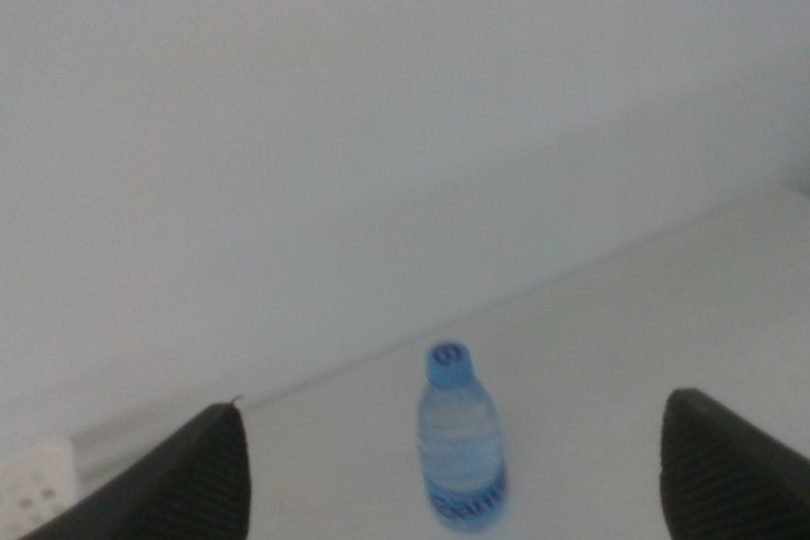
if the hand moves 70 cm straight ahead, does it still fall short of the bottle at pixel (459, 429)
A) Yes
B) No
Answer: B
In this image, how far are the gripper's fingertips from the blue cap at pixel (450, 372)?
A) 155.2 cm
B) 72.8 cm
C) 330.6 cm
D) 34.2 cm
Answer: D
